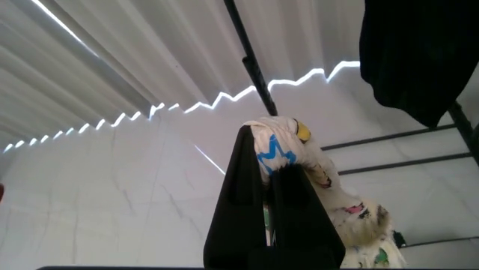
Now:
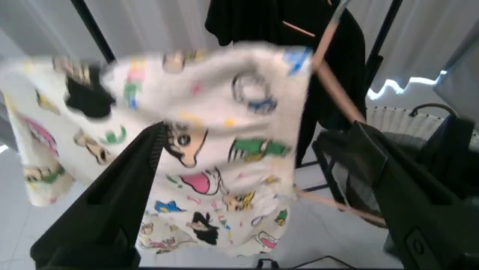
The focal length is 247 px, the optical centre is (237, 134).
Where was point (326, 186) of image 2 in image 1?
[466, 155]
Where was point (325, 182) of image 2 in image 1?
[465, 151]
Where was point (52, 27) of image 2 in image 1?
[169, 0]
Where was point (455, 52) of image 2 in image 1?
out of view
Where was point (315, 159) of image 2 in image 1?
[452, 122]
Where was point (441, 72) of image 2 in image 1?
out of view
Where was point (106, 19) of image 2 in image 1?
out of view
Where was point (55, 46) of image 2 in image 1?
[171, 19]
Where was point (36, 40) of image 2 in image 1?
[157, 14]
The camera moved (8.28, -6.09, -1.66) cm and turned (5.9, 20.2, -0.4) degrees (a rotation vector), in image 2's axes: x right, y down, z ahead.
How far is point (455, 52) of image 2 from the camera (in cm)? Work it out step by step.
In image 1: out of view, so can't triangulate
Depth by eye ≈ 137.1 cm
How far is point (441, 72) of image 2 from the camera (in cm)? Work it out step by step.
In image 1: out of view, so can't triangulate
Depth by eye ≈ 149.2 cm
